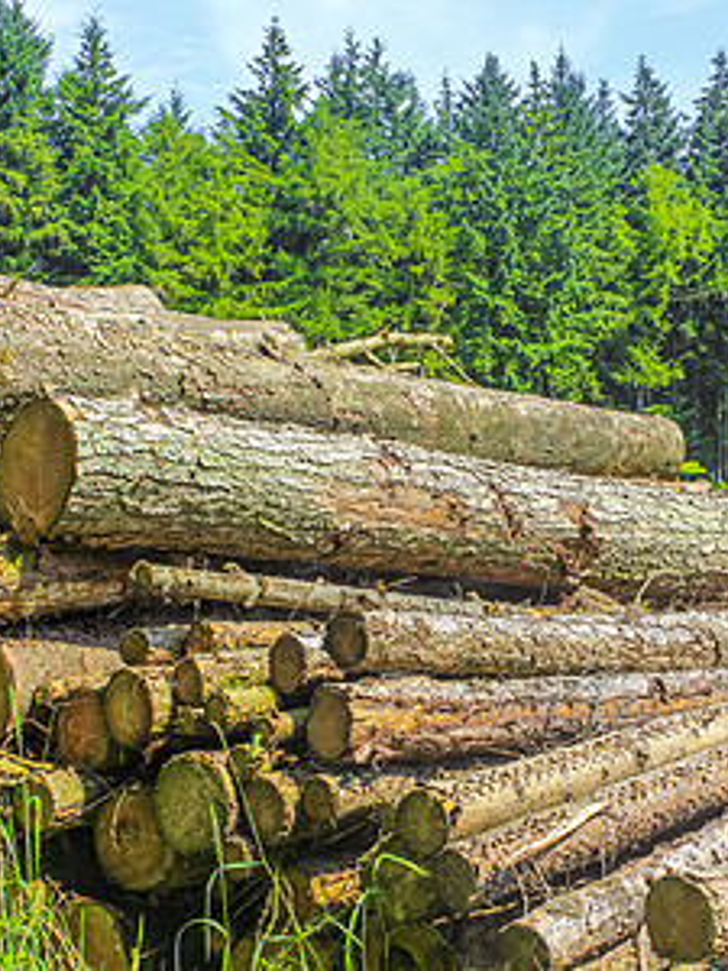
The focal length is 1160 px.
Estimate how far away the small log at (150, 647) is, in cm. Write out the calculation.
Endpoints: (118, 648), (187, 642)
Real size ≈ 21.7 cm
Size in the image = √((187 − 118)² + (648 − 642)²) = 69 px
Depth = focal length × real size ÷ size in the image = 1160 × 21.7 ÷ 69 = 364.8 cm
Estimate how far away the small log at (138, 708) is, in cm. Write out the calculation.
Endpoints: (138, 667), (138, 750)
Real size ≈ 24.6 cm
Size in the image = 750 − 667 = 83 px
Depth = focal length × real size ÷ size in the image = 1160 × 24.6 ÷ 83 = 343.8 cm
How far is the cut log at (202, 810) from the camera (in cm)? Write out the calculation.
Endpoints: (196, 751), (196, 856)
Real size ≈ 29.5 cm
Size in the image = 856 − 751 = 105 px
Depth = focal length × real size ÷ size in the image = 1160 × 29.5 ÷ 105 = 325.9 cm
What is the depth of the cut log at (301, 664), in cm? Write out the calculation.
Endpoints: (269, 672), (343, 672)
Real size ≈ 22.2 cm
Size in the image = 343 − 269 = 74 px
Depth = focal length × real size ÷ size in the image = 1160 × 22.2 ÷ 74 = 348.0 cm
